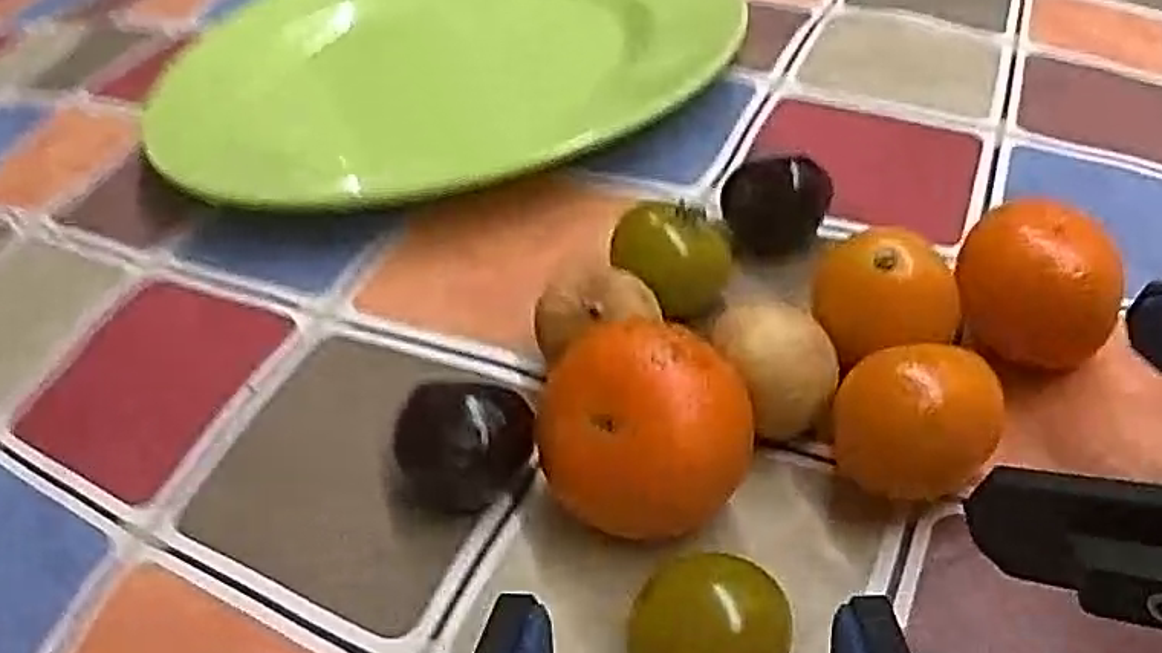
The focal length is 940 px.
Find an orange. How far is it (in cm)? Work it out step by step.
Position in the image: (644, 422)
Opposite edges: (645, 323), (645, 540)
Apparent size = 540 − 323 = 217 px
True size ≈ 3.8 cm
Distance from the camera = focal length × true size / apparent size = 940 × 3.8 / 217 = 16.5 cm
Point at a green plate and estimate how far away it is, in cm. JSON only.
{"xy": [474, 57], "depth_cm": 32.2}
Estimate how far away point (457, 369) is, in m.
0.21
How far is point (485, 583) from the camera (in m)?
0.17
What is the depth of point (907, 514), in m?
0.18
